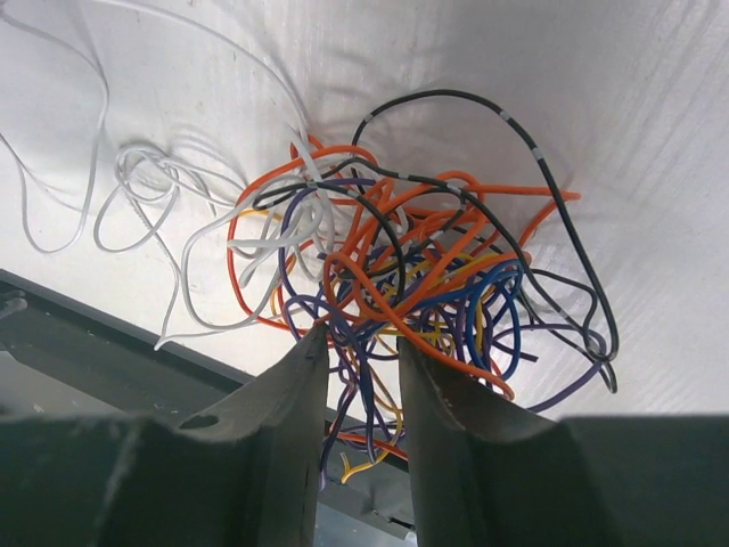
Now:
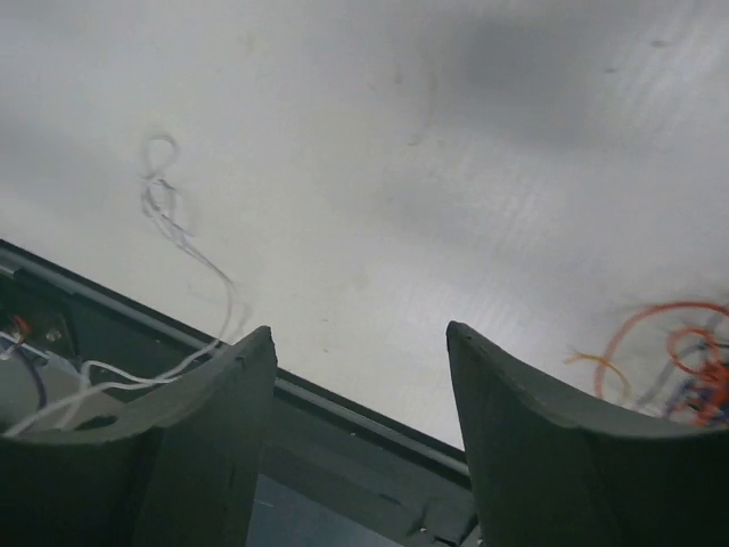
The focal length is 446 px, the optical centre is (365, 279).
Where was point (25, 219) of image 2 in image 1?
out of view
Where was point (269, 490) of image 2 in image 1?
hidden
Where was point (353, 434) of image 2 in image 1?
hidden
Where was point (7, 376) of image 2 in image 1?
out of view
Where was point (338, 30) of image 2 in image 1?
out of view
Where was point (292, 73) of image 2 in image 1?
out of view
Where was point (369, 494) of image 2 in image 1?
hidden
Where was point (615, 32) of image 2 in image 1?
out of view
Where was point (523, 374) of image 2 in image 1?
on the gripper
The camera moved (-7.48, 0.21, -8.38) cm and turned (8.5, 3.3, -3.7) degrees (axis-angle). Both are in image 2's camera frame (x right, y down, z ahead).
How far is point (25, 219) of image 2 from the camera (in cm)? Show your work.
Match in image 1: out of view, so can't triangulate
Estimated depth ≈ 36.7 cm
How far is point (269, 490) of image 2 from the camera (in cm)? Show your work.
Match in image 1: hidden, so can't triangulate
Estimated depth ≈ 46.6 cm
